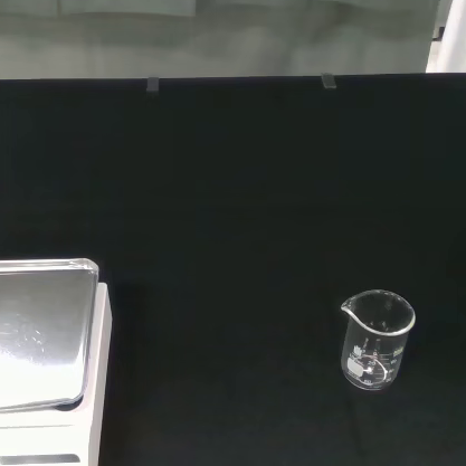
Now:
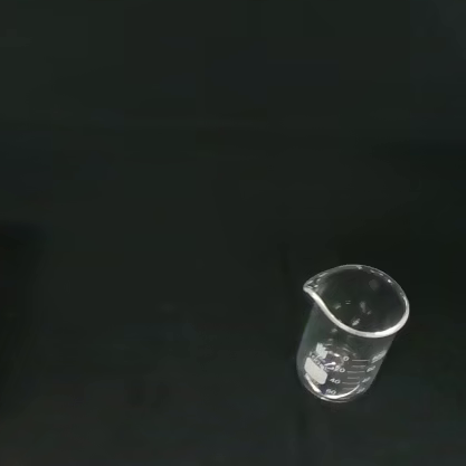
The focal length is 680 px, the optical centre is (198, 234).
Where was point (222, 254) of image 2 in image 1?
[279, 293]
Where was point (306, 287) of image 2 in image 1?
[343, 307]
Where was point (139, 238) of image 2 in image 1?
[217, 286]
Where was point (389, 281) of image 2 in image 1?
[399, 298]
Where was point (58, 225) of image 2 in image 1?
[158, 280]
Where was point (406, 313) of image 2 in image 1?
[413, 318]
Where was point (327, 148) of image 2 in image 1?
[350, 212]
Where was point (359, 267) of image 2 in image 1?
[377, 291]
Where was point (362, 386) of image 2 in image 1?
[389, 376]
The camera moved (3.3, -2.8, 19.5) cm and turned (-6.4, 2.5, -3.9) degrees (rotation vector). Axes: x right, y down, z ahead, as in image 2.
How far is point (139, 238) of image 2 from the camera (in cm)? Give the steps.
Same point in image 1: (217, 286)
Lens distortion: small
Without the rotation = (217, 286) rotated by (6.4, -2.5, 3.9) degrees = (186, 210)
Disparity in x = 186 − 139 = 47 px
Pixels from centre = 186 − 198 = -12 px
Depth = (focal length × move right − pixels from centre × move ahead) ÷ disparity = (680 × 3.3 − (-12) × 19.5) ÷ 47 = (2244 − (-234)) ÷ 47 = 2478 ÷ 47 = 52.7 cm
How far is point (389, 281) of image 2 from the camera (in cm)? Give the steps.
Same point in image 1: (399, 298)
Lens distortion: small
Without the rotation = (399, 298) rotated by (6.4, -2.5, 3.9) degrees = (364, 234)
Disparity in y = 234 − 281 = -47 px
Pixels from centre = 234 − 234 = 0 px
Depth = (focal length × move down − pixels from centre × move ahead) ÷ disparity = (680 × (-2.8) − 0 × 19.5) ÷ (-47) = (-1904 − 0) ÷ (-47) = -1904 ÷ (-47) = 40.5 cm
